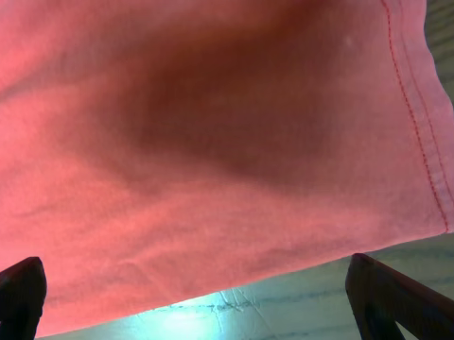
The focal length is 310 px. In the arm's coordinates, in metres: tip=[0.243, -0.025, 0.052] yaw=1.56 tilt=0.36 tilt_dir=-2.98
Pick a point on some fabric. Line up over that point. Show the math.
Fabric: pixel (186, 145)
Spot straight below the gripper: (201, 226)
Error right in the image ≈ -0.007 m
Error up in the image ≈ 0.042 m
Image right, in the arm's axes = (cos(yaw), sin(yaw)) = (cos(1.56), sin(1.56)) = (0.011, 1.000)
Image up, in the arm's axes = (-sin(yaw), cos(yaw)) = (-1.000, 0.011)
Move = error right · image right + error up · image up = -0.007 · (0.011, 1.000) + 0.042 · (-1.000, 0.011) = (-0.042, -0.007) m
Goal = tip + move = (0.243, -0.025) + (-0.042, -0.007) = (0.201, -0.032) m
Length of the move = √((-0.042)² + (-0.007)²) = 0.043 m
Lined up before moving (within 0.02 m)? 0.043 ≥ 0.02, so no
